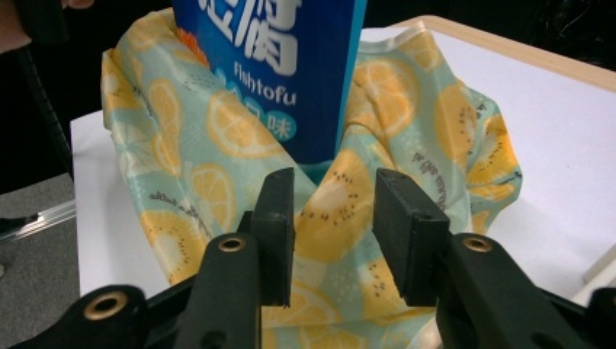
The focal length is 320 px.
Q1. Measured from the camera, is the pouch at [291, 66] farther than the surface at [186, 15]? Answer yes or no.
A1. no

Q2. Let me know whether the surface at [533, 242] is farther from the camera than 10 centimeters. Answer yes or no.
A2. yes

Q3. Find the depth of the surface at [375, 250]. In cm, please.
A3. 11.5 centimeters

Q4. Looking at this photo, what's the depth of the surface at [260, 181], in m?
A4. 0.124 meters

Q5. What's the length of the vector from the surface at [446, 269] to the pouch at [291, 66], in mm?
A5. 99 millimeters

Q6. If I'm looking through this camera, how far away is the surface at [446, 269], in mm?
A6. 69 millimeters

